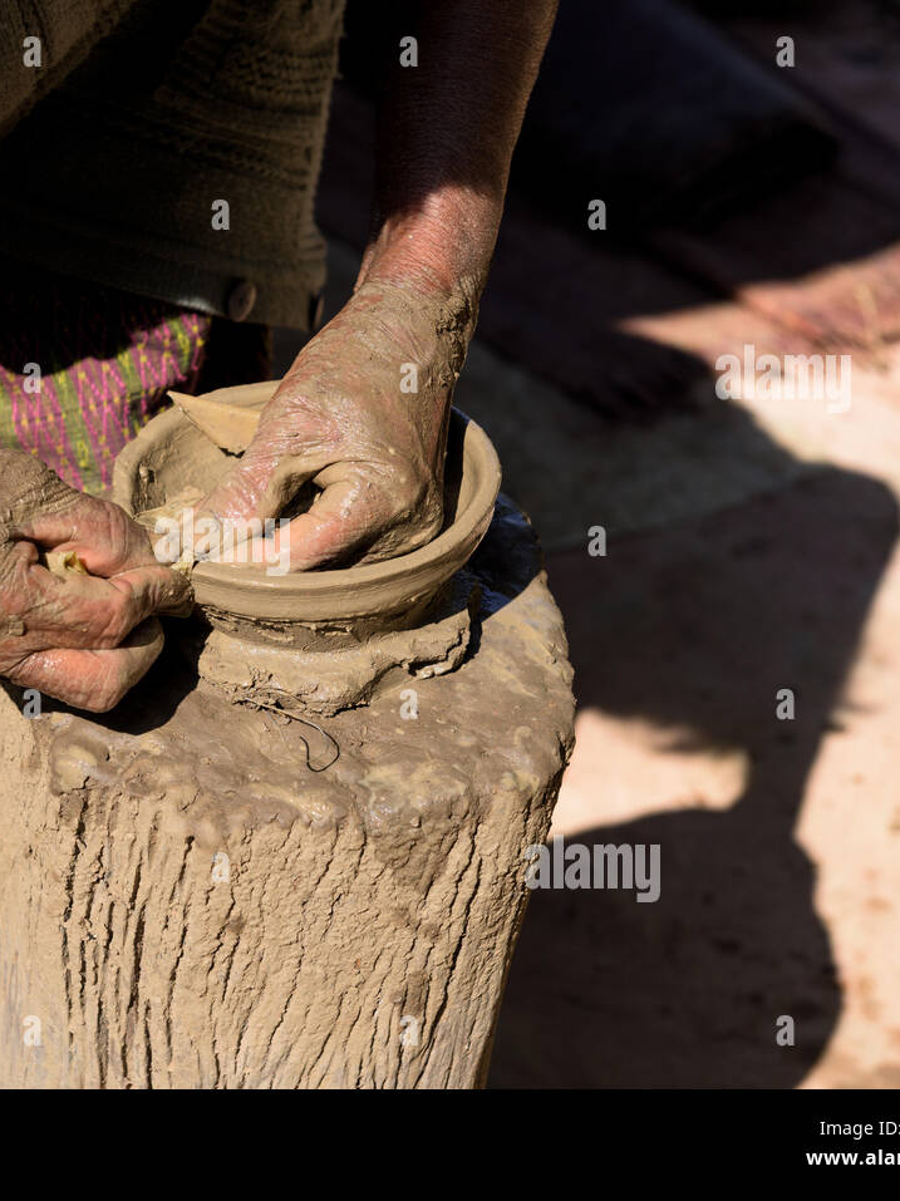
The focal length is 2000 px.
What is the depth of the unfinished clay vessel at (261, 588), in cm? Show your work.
Opposite edges: (113, 494), (499, 494)
Actual span ~ 14.4 cm
Span in the image = 499 - 113 = 386 px
Distance from the camera = focal length * actual span / span in the image = 2000 * 14.4 / 386 = 74.6 cm
